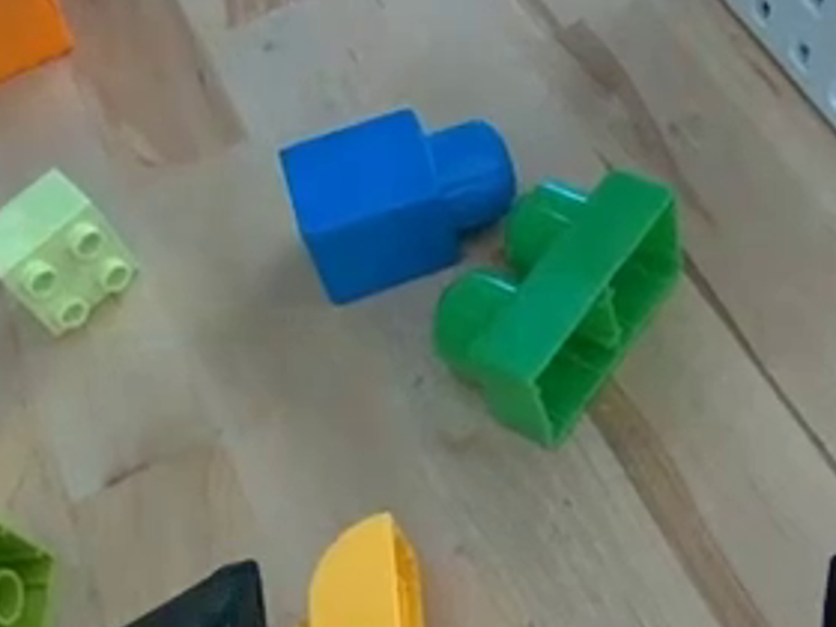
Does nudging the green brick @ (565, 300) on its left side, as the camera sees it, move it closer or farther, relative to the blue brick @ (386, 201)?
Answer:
farther
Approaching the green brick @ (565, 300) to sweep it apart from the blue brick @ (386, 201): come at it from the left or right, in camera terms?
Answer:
left
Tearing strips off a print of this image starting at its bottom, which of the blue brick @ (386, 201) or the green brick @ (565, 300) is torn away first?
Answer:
the green brick
